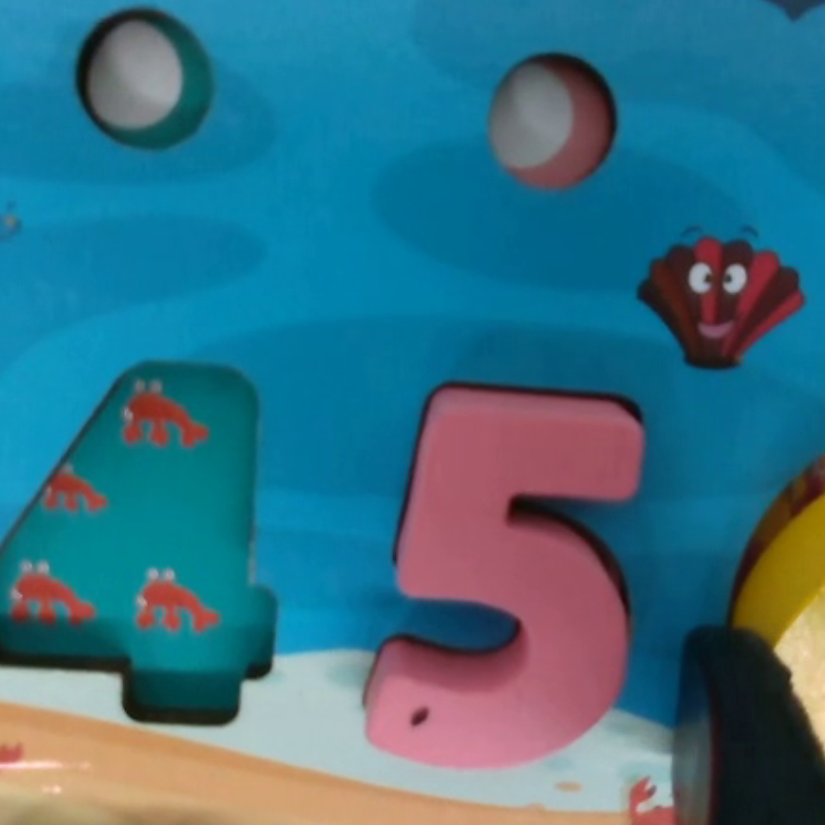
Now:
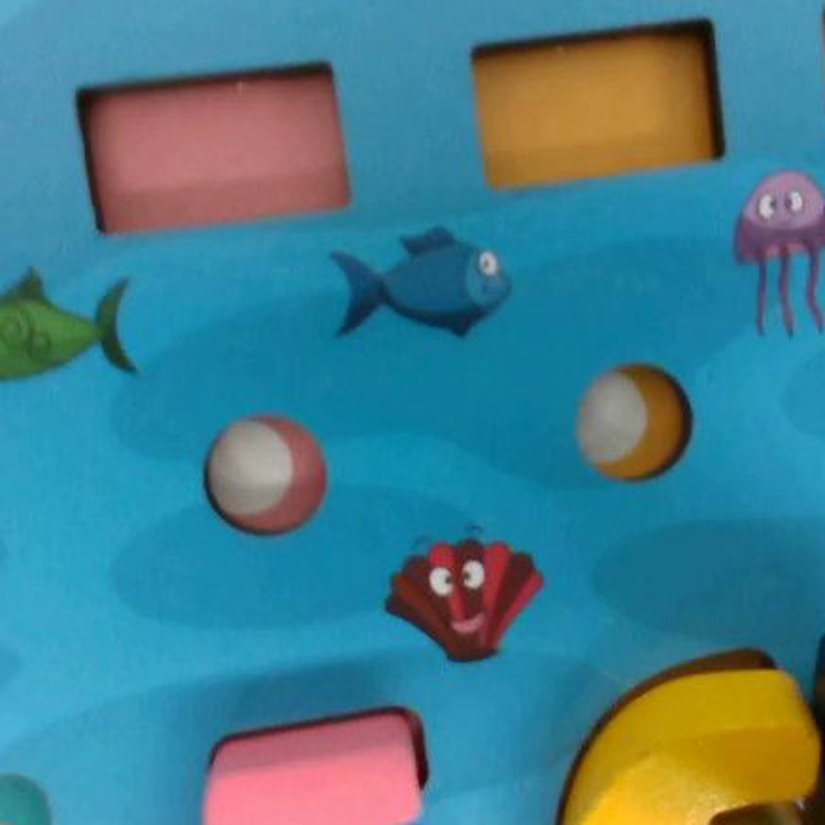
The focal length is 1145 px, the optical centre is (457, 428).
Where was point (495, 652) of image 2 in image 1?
[734, 364]
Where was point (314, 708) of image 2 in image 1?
[541, 377]
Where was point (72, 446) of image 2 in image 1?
[366, 39]
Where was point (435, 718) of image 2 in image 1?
[656, 416]
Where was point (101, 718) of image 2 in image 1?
[331, 333]
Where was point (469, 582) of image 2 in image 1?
[728, 286]
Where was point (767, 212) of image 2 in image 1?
out of view
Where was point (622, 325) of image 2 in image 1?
out of view
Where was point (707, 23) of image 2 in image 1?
out of view
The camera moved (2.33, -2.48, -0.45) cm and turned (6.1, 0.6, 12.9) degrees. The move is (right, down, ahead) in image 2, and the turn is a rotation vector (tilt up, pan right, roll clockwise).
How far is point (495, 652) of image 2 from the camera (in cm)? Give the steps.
Match in image 1: (734, 364)
Lens distortion: small
Without the rotation = (734, 364) rotated by (-6.1, -0.6, -12.9) degrees = (713, 426)
Shift in y = 426 − 652 = -226 px
Pixels from centre = 426 − 428 = -2 px
Depth = (focal length × move down − pixels from centre × move ahead) / shift = (1145 × (-2.48) − (-2) × (-0.45)) / (-226) = (-2839.6 − 0.9) / (-226) = -2840.5 / (-226) = 12.6 cm
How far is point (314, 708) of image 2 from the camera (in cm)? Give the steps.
Match in image 1: (541, 377)
Lens distortion: small
Without the rotation = (541, 377) rotated by (-6.1, -0.6, -12.9) degrees = (529, 482)
Shift in y = 482 − 708 = -226 px
Pixels from centre = 482 − 428 = 54 px
Depth = (focal length × move down − pixels from centre × move ahead) / shift = (1145 × (-2.48) − 54 × (-0.45)) / (-226) = (-2839.6 − (-24.3)) / (-226) = -2815.3 / (-226) = 12.5 cm
